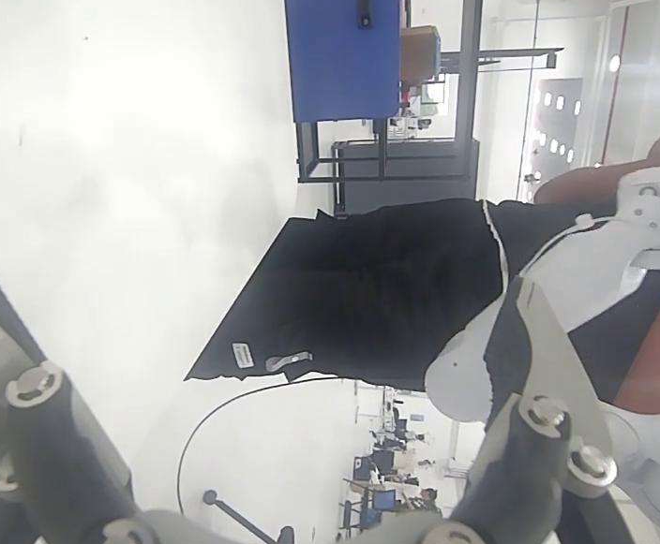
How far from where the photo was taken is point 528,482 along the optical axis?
0.073 m

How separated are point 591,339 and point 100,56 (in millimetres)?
787

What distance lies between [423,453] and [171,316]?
5.980 m

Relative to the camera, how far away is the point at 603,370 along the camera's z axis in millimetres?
748

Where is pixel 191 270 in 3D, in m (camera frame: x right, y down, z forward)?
(-0.105, -0.001, 0.335)

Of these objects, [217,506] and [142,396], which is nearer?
[142,396]

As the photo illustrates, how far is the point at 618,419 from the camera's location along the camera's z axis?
55.7 cm

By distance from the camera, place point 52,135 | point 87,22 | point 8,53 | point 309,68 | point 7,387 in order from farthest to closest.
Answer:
point 309,68 → point 87,22 → point 52,135 → point 8,53 → point 7,387

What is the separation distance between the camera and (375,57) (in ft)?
2.215

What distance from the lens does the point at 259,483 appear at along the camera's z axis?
2.635 metres

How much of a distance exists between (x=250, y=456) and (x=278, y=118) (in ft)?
7.631

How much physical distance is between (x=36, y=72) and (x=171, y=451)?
1.772 meters

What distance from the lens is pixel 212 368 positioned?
920 mm

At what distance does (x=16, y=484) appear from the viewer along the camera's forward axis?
0.073 m

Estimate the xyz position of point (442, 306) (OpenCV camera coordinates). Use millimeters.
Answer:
(196, 61, 811)

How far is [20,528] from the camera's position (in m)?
0.077

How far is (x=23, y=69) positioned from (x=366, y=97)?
1.947 feet

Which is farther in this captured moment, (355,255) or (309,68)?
(355,255)

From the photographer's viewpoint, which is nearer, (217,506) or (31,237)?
(31,237)

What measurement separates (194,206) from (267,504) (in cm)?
286.0

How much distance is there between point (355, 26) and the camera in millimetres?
652

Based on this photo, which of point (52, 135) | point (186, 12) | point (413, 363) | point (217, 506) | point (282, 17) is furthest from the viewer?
point (217, 506)

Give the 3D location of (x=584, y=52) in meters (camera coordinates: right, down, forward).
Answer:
(3.555, -3.060, 6.347)
